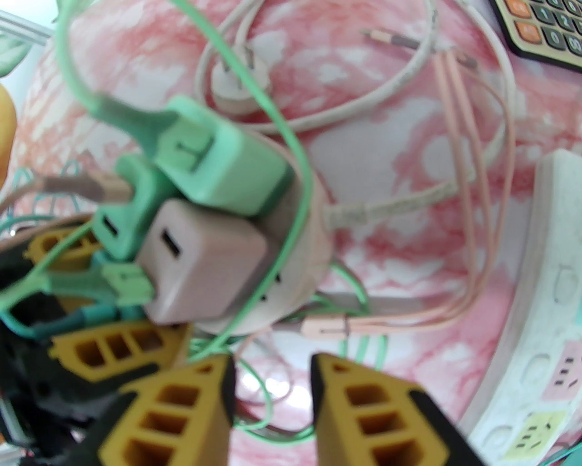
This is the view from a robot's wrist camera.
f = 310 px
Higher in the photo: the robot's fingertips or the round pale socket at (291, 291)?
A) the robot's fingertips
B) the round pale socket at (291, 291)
B
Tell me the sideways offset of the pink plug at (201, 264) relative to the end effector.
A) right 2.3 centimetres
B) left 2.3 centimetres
B
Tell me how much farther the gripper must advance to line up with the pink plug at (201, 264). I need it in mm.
15 millimetres.
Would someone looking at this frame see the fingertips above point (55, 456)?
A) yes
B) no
A
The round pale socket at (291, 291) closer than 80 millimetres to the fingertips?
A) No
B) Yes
B
